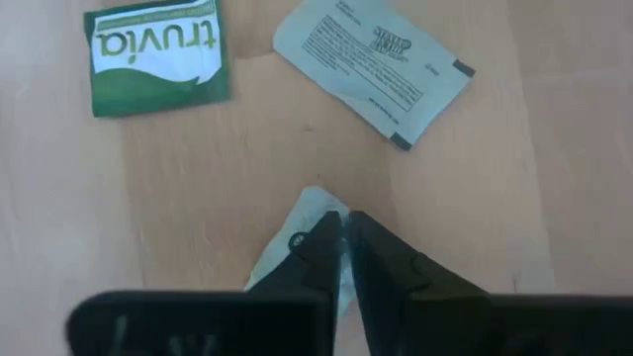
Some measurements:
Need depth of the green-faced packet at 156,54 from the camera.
4 inches
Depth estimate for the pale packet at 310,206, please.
4 inches
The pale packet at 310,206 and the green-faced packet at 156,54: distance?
3 inches
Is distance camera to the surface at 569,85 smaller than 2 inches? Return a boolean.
false
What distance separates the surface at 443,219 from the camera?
4 inches
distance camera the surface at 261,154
4 inches
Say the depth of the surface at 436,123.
4 inches
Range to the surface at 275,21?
4 inches
